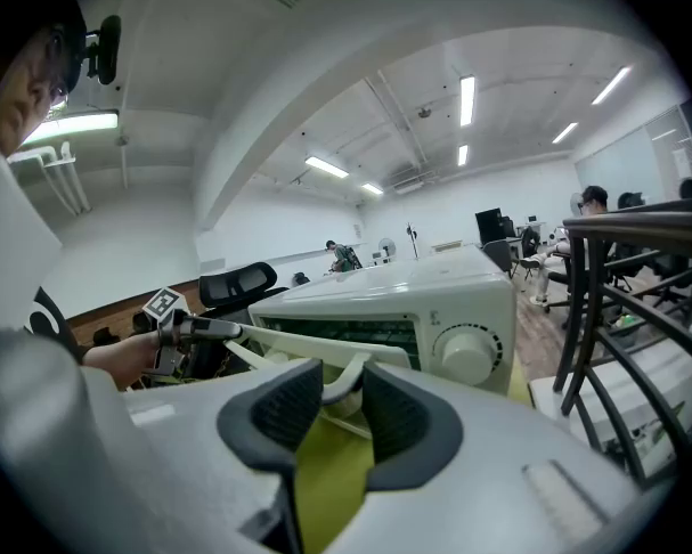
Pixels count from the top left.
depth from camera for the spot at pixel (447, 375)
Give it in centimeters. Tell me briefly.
Along the camera's viewing axis, the spot at pixel (447, 375) is 12.5 centimeters out.
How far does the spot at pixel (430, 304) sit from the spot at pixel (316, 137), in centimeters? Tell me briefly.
distance from the spot at pixel (316, 137) to the spot at pixel (430, 304) is roughly 366.1 centimeters
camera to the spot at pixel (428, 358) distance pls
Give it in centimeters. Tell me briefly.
The depth of the spot at pixel (428, 358) is 14.0 centimeters.
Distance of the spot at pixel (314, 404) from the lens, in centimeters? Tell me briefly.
The spot at pixel (314, 404) is at a depth of 8.9 centimeters.
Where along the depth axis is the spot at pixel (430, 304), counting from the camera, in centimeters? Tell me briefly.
The spot at pixel (430, 304) has a depth from the camera of 12.8 centimeters.
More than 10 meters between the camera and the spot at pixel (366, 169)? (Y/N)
N
